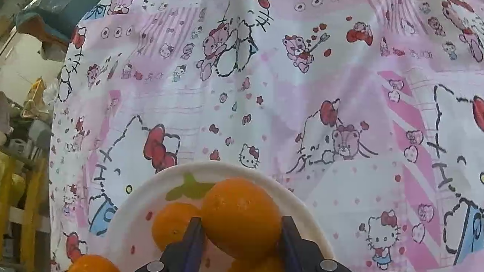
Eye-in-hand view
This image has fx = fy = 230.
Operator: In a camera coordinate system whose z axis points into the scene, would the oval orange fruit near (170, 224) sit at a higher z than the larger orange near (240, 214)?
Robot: yes
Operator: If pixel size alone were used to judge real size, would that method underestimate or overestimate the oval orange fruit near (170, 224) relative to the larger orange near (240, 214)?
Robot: underestimate
